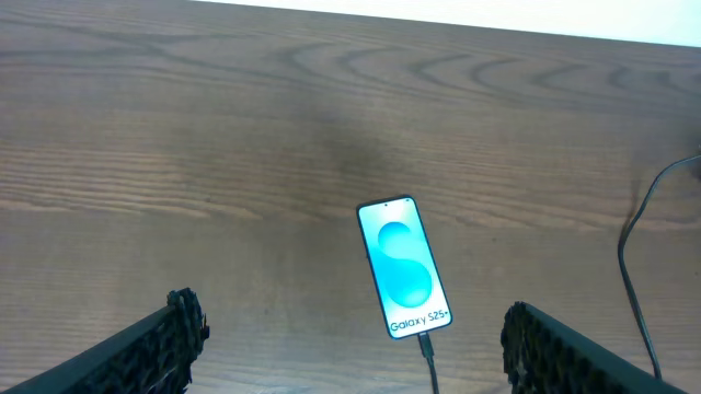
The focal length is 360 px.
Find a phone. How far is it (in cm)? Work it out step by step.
Position in the image: (400, 256)
Opposite edges: (385, 199), (422, 332)
Size in pixels = √((422 - 385)² + (332 - 199)²) = 138 px
Physical size ≈ 16.1 cm
Depth = focal length · physical size / size in pixels = 360 · 16.1 / 138 = 42.0 cm
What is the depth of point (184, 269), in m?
0.398
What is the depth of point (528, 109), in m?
0.537
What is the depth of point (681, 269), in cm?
46.1
